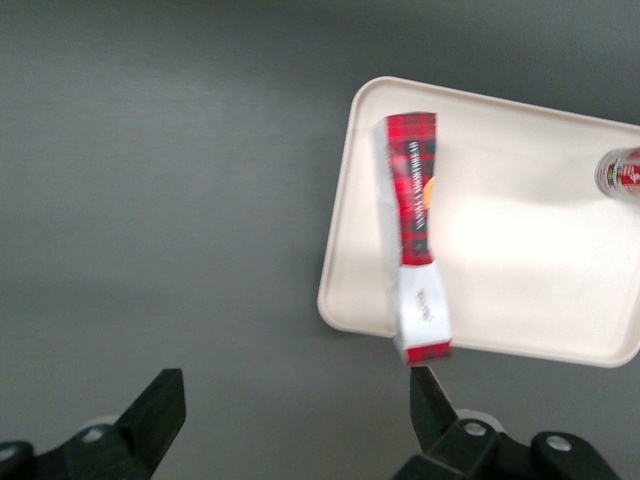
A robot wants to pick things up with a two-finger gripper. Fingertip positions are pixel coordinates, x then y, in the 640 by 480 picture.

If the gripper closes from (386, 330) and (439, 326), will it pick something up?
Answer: No

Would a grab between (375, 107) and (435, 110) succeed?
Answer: No

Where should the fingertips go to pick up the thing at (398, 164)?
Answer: [[380, 245], [436, 238]]

